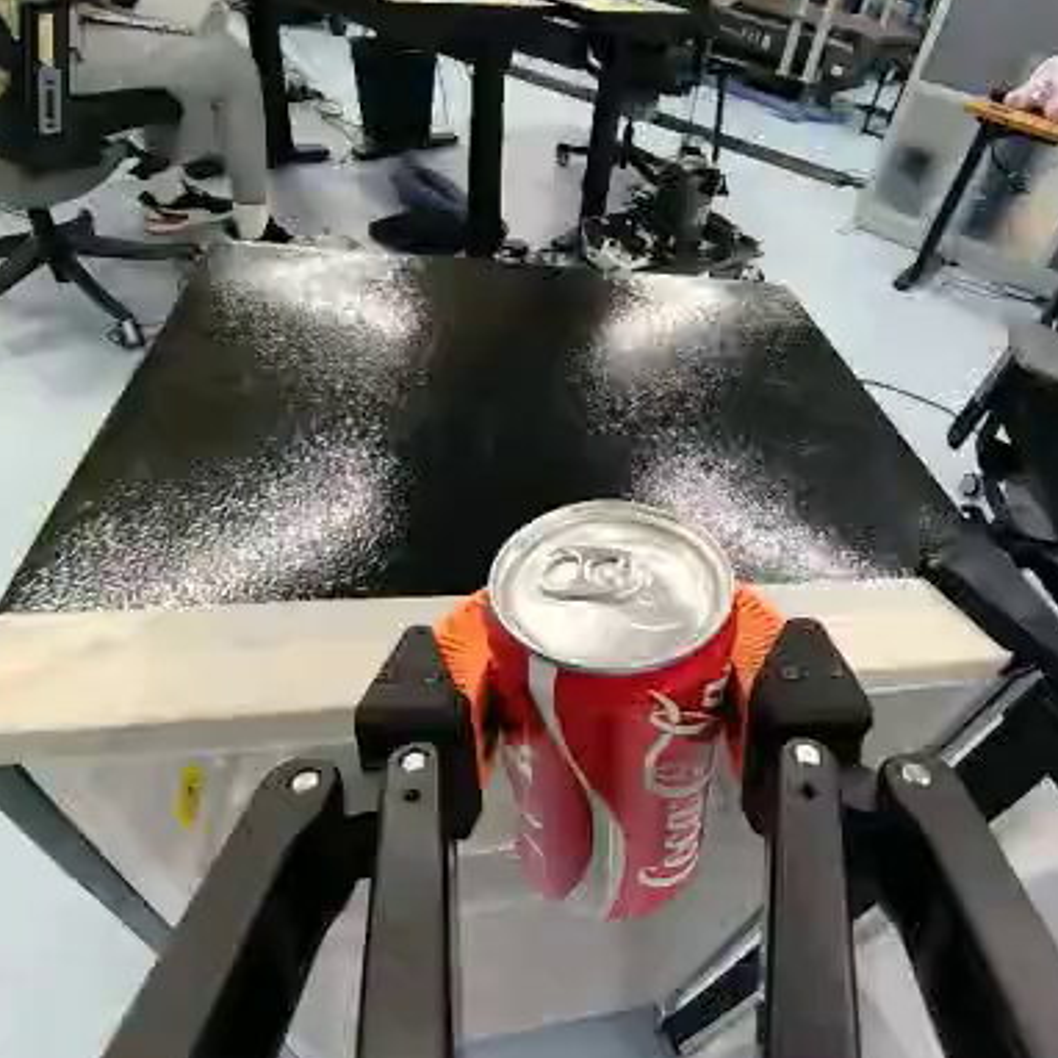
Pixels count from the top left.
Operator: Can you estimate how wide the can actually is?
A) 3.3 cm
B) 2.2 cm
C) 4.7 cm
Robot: C
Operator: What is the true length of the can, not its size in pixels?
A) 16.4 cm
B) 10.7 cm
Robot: B
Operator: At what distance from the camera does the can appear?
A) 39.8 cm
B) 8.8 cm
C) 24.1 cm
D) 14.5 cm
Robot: D
